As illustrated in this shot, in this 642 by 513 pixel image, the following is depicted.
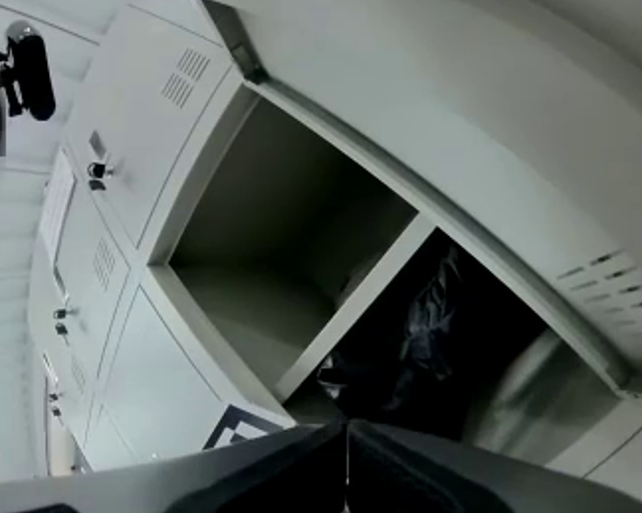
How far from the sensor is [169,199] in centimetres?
32.0

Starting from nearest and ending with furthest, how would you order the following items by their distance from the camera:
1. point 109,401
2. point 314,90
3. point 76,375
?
point 314,90
point 109,401
point 76,375

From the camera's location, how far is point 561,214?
115mm

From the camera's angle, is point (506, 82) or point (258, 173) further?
point (258, 173)

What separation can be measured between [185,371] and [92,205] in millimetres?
321

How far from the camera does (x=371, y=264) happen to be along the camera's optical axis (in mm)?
515

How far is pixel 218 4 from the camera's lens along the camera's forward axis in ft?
0.616

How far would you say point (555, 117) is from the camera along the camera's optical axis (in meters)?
0.074

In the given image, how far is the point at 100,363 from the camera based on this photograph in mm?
427

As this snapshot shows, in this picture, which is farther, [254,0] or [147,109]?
[147,109]

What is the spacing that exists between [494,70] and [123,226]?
17.03 inches

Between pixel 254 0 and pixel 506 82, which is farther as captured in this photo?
pixel 254 0

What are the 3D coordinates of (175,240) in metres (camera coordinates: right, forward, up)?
(-0.174, 0.343, 0.020)

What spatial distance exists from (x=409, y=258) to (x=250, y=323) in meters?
0.267

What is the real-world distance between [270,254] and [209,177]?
287 mm

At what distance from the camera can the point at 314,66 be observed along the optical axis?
19.0cm

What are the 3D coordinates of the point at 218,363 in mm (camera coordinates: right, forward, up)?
(-106, 291, -109)

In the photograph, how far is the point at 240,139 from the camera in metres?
0.347

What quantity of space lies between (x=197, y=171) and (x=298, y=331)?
11.39 inches

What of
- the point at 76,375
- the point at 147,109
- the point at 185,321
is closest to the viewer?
the point at 185,321

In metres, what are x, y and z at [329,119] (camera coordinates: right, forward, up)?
(0.006, 0.231, 0.110)

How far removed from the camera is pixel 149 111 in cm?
34.7

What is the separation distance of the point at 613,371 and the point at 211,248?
488 mm
